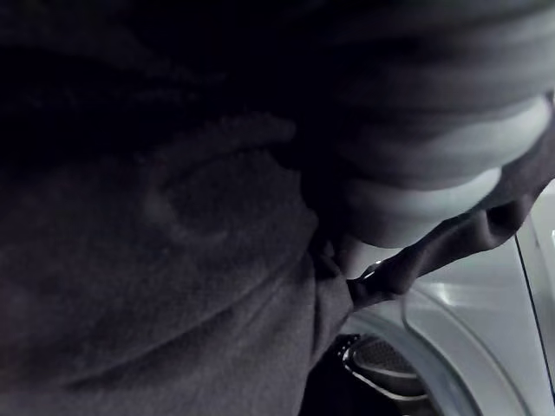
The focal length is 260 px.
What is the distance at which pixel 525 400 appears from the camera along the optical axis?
0.221 meters

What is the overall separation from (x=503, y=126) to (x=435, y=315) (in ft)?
0.878

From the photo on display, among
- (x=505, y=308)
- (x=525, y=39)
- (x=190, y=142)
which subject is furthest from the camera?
(x=505, y=308)

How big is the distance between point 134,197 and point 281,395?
0.272 feet

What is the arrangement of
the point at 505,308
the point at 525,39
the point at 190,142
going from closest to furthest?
the point at 525,39 → the point at 190,142 → the point at 505,308

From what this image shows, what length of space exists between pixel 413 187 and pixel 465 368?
0.873 feet

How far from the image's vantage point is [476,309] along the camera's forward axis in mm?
262

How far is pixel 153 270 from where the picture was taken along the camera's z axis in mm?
67

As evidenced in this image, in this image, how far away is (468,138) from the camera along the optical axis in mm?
63

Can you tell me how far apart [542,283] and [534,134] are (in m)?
0.270

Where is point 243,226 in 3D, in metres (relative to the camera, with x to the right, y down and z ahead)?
(-0.012, 0.003, 0.077)

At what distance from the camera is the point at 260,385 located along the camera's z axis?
0.086m

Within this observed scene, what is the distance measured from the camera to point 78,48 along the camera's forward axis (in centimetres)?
6.0

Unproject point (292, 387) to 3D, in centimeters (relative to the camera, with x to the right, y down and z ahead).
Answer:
(0.3, 6.4, 9.7)

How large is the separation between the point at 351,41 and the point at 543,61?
0.038 m

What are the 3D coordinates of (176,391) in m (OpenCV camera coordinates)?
(-0.029, 0.048, 0.071)

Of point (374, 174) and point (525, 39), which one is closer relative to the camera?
point (525, 39)

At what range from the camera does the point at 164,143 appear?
0.219 feet

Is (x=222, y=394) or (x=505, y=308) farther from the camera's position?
(x=505, y=308)

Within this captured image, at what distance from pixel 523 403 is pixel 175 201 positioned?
1.068 feet

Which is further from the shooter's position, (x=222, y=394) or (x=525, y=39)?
(x=222, y=394)

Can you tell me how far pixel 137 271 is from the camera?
2.59 inches

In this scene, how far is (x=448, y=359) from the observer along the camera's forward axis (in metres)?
0.254
